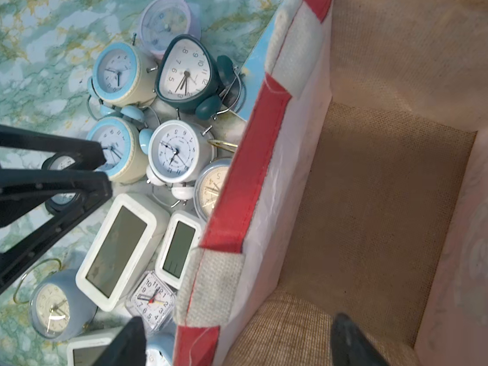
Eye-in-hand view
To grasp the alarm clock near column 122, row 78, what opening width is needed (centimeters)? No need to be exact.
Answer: 9 centimeters.
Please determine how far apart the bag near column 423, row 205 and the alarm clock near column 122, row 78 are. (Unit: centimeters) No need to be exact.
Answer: 40 centimeters.
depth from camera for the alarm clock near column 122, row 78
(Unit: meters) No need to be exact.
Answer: 0.40 meters.
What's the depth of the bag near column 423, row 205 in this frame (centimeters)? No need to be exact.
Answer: 33 centimeters.
